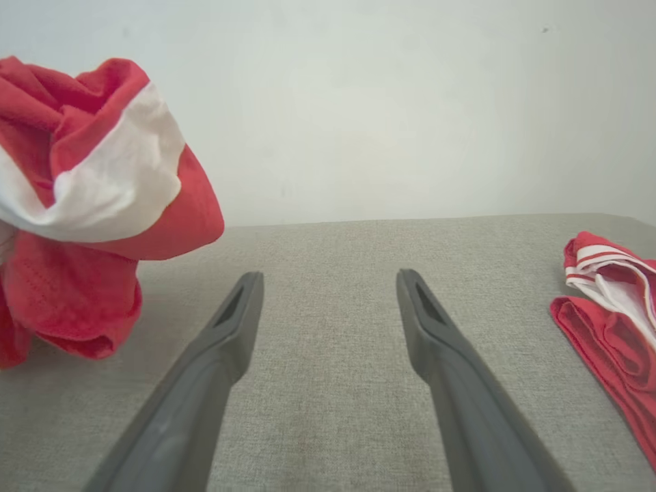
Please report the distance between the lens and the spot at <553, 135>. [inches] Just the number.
19.0
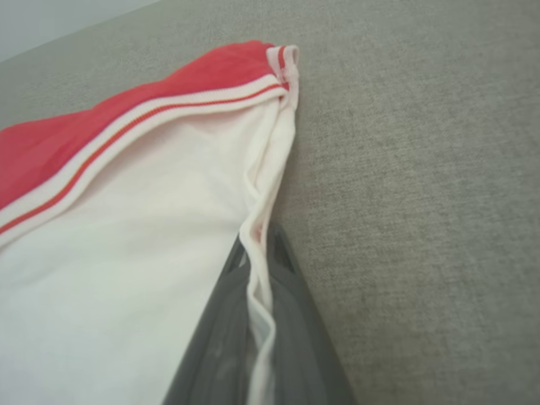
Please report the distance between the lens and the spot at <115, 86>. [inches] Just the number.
6.8
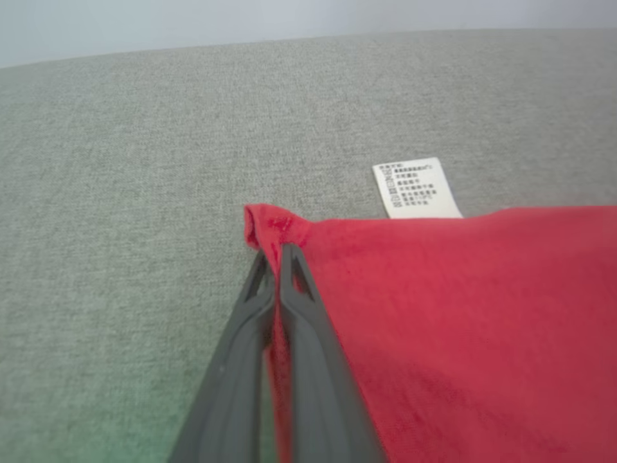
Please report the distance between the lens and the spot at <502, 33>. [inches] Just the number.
8.8
